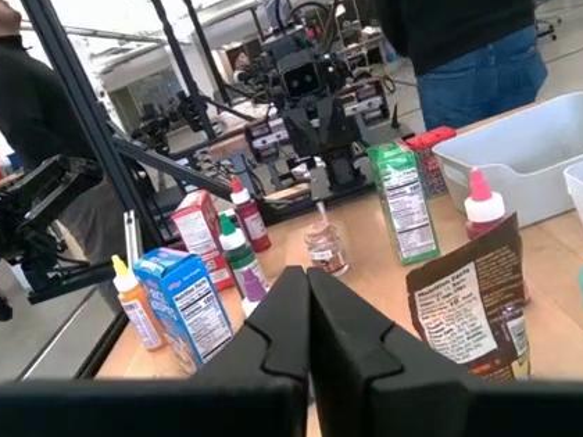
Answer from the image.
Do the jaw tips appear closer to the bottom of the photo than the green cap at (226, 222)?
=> yes
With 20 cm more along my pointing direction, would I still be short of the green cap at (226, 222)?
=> yes
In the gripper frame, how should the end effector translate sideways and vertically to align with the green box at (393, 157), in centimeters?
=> right 11.8 cm, then down 5.3 cm
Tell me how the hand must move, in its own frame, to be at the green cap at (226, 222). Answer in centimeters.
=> left 5.5 cm, then down 13.4 cm, then forward 37.4 cm
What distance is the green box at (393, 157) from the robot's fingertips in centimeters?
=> 37.3 cm
